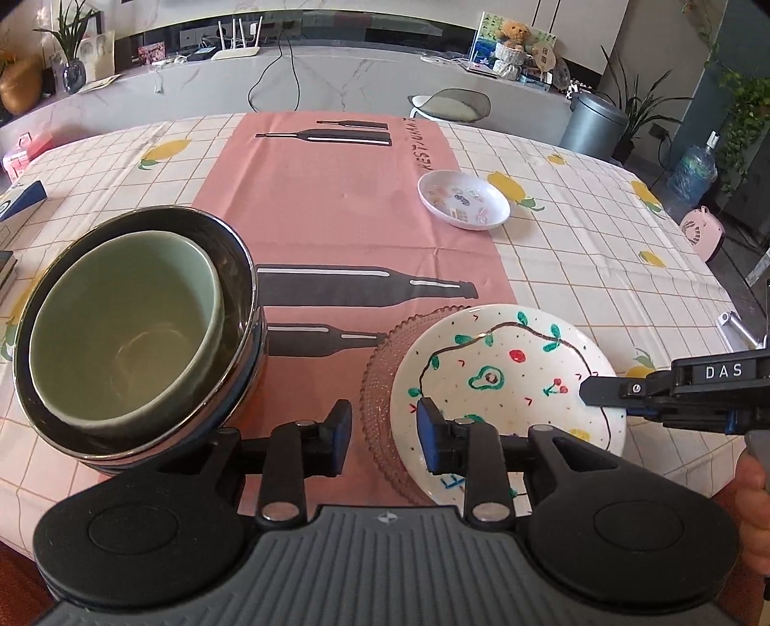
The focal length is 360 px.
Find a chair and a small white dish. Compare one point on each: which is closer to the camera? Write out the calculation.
Chair: at (450, 106), depth ≈ 111.9 cm
Small white dish: at (464, 200), depth ≈ 35.5 cm
Comparison: 35.5 < 111.9
Closer to the camera: small white dish
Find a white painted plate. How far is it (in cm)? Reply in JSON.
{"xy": [506, 380], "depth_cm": 21.0}
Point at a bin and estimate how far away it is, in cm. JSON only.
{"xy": [594, 123], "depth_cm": 114.7}
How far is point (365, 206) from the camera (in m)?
0.329
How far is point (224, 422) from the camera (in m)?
0.122
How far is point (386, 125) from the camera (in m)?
0.458
